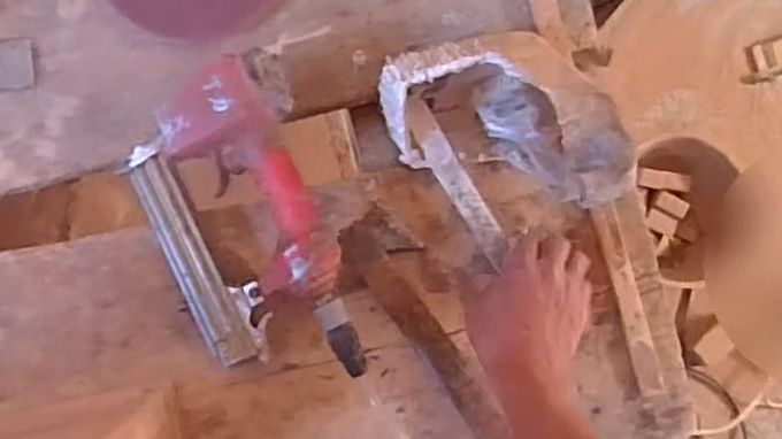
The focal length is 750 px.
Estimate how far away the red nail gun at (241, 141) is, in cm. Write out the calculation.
Edge pixels: (213, 62), (360, 377)
Real size ≈ 29.5 cm
Size in the image = sqrt((360 - 213)^2 + (377 - 62)^2) = 348 px
Depth = focal length * real size / size in the image = 750 * 29.5 / 348 = 63.6 cm
